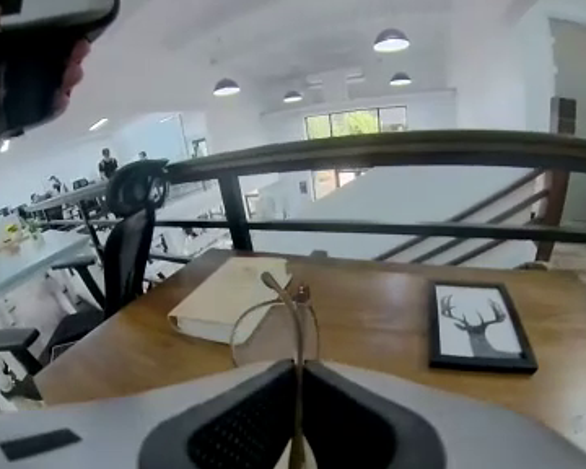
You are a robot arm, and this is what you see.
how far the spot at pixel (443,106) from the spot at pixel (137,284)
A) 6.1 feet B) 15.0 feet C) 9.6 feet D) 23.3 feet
D)
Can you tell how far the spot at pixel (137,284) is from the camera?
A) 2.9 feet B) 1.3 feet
A)
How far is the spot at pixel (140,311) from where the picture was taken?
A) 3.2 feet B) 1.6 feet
B)
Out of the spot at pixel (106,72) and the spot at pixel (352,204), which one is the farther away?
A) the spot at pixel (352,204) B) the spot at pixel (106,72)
B)
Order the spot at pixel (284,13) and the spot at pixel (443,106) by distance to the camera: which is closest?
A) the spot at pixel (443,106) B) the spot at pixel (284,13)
B)
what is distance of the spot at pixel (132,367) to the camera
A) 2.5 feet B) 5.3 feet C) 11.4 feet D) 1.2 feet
D)
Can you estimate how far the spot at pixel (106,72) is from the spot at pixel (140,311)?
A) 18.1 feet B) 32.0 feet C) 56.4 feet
A)
